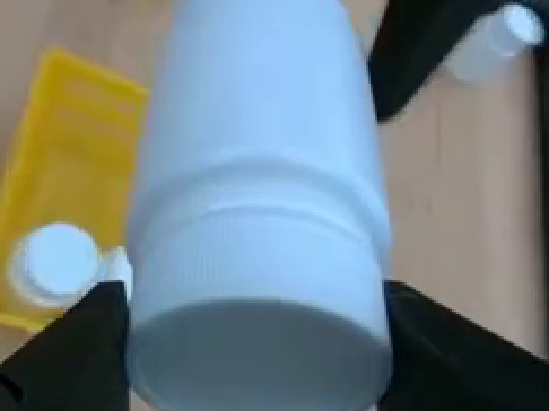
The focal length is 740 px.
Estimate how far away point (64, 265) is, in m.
0.347
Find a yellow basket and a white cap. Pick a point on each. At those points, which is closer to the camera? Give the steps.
Yellow basket: at (73, 152), depth ≈ 45.1 cm
White cap: at (53, 269), depth ≈ 34.4 cm
Compare the depths: 34.4 < 45.1
Closer to the camera: white cap
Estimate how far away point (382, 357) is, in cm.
9.0
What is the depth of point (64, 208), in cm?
43.7
